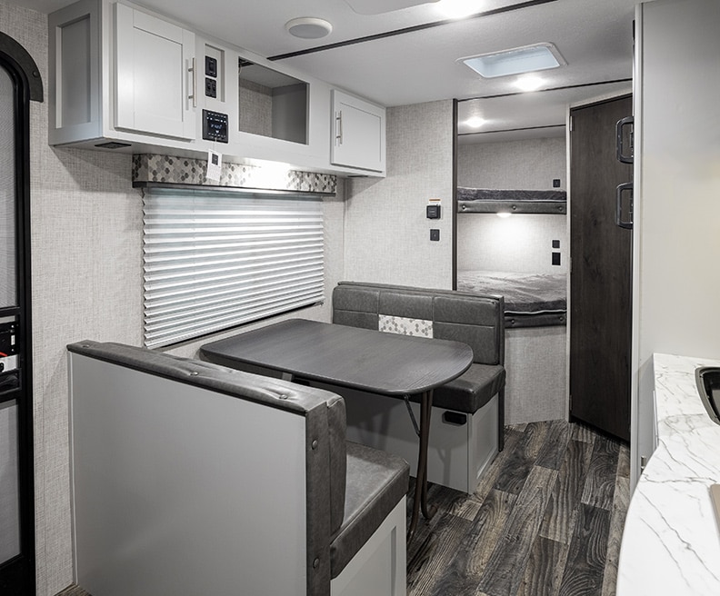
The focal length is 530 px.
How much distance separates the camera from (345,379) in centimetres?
216

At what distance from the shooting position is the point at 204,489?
164 cm

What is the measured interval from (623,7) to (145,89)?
71.2 inches

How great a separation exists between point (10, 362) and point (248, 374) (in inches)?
36.4

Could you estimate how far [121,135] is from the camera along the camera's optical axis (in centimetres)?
186

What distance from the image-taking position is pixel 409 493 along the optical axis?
9.17 ft

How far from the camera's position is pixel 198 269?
265 cm

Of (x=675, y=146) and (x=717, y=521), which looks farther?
(x=675, y=146)

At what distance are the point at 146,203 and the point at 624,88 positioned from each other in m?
2.76

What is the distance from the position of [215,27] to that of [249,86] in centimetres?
76

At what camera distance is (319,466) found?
1.44 metres

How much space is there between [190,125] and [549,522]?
2.40 metres

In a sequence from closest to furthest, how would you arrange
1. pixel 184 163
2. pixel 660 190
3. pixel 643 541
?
pixel 643 541
pixel 660 190
pixel 184 163

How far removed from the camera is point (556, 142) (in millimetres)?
5094

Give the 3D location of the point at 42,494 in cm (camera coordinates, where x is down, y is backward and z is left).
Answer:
(75, -203, 121)

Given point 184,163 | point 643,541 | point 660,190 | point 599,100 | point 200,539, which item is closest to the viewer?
point 643,541

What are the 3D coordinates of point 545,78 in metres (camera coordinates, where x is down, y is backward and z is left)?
(-1.23, -2.96, -1.04)

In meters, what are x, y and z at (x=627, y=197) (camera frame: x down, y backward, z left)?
(-0.61, -3.24, -1.63)

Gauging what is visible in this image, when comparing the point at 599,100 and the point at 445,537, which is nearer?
the point at 445,537

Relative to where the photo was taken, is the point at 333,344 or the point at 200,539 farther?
the point at 333,344

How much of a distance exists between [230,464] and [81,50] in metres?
1.52

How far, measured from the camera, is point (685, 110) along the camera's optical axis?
1932 millimetres

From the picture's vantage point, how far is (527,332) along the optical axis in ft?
11.9
